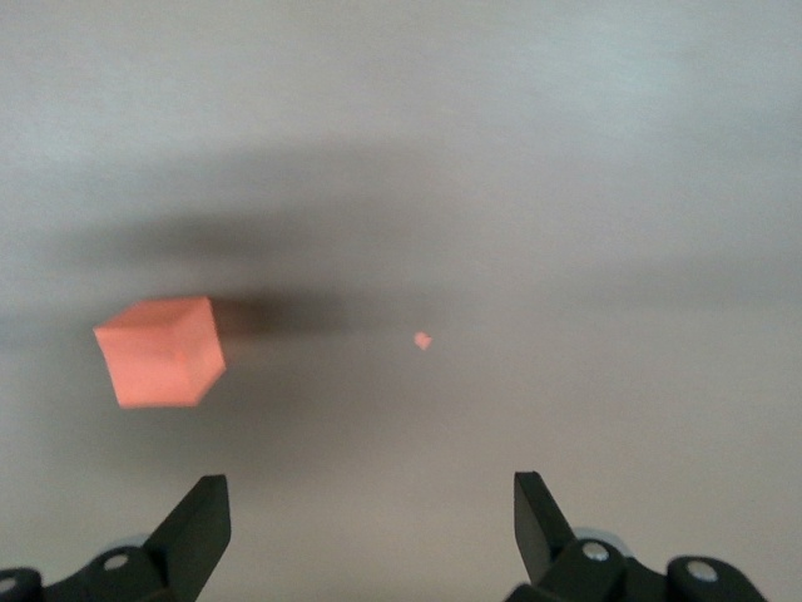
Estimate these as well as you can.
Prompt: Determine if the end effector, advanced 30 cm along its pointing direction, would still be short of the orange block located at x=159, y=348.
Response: no

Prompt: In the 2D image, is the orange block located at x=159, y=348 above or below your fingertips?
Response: The orange block located at x=159, y=348 appears above the fingertips in the 2D image.

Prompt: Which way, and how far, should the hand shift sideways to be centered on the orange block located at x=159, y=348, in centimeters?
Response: For the orange block located at x=159, y=348: 16 cm left.

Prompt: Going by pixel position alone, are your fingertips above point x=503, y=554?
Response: Yes.

